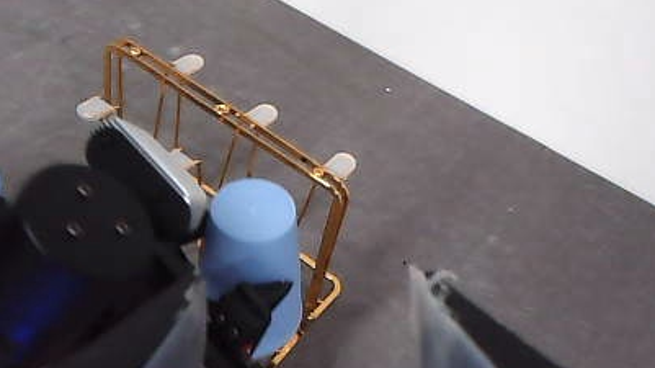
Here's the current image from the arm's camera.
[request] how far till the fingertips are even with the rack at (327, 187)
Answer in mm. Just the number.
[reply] 348
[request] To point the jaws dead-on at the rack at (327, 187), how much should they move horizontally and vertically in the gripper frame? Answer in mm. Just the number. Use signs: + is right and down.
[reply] [4, 136]
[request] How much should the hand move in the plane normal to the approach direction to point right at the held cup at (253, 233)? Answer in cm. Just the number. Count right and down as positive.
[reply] [-3.3, 9.3]
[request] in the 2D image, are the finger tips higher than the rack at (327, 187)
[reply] no
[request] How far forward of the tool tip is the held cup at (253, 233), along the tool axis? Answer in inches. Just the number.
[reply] 7.8
